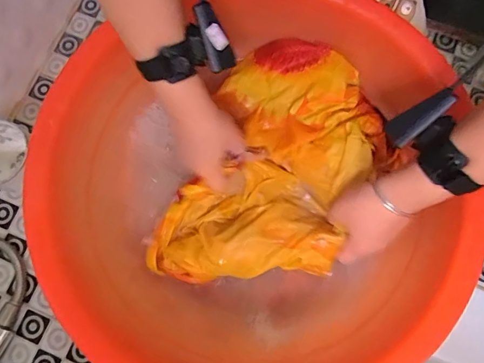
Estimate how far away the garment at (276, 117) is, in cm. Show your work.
Edges: (307, 40), (201, 283)
True size ≈ 32.5 cm
Apparent size = √((307 − 201)² + (283 − 40)²) = 265 px
Focal length ≈ 390 px
Depth = focal length × true size / apparent size = 390 × 32.5 / 265 = 47.8 cm
